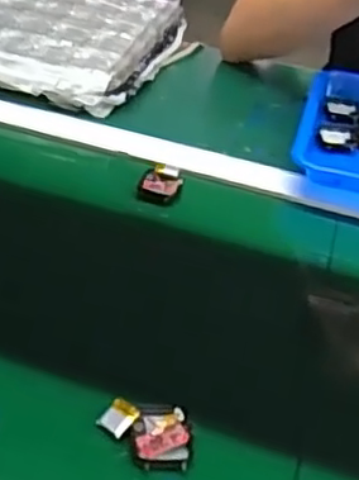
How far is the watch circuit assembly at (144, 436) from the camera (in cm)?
48.1
